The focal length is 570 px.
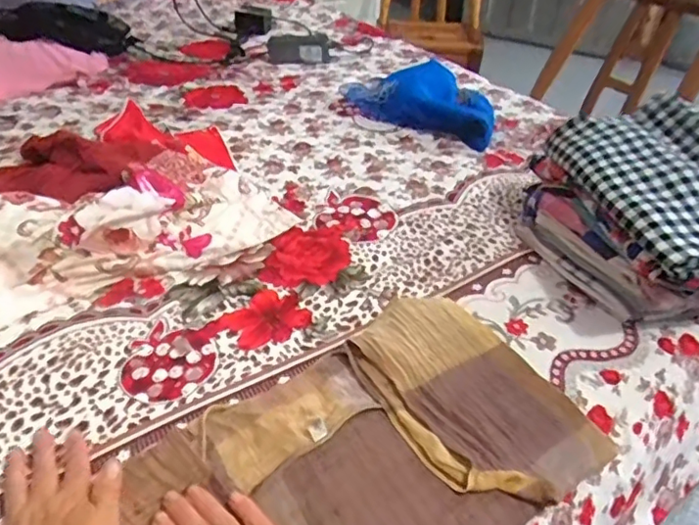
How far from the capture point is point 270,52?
1150 mm

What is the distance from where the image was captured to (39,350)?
0.54 meters

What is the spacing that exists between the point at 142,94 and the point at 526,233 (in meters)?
0.70

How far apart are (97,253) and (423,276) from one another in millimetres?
359

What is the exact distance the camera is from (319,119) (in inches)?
37.81

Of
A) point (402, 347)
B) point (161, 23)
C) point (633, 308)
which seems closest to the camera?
point (402, 347)

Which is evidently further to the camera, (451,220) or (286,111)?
(286,111)

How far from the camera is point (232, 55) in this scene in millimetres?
1179

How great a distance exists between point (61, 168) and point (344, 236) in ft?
1.26

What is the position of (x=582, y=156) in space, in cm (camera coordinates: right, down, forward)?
(26.0, -11.9, 63.8)

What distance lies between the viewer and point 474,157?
2.875 feet

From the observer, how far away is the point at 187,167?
0.79m

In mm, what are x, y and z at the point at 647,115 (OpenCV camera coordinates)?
(355, -176, 680)

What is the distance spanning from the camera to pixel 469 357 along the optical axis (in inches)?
21.05

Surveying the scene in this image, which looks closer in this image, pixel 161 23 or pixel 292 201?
pixel 292 201

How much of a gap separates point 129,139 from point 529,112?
656 millimetres

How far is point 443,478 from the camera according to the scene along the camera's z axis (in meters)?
0.44

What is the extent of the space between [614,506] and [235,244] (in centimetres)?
47.2

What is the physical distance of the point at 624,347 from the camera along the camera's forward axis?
1.813 feet

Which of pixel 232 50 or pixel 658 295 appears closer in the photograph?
pixel 658 295

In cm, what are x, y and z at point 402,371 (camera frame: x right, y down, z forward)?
(4.8, 9.9, 51.5)

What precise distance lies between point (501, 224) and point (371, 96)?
0.40 metres

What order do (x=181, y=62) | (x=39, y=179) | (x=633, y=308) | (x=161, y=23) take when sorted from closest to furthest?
(x=633, y=308)
(x=39, y=179)
(x=181, y=62)
(x=161, y=23)
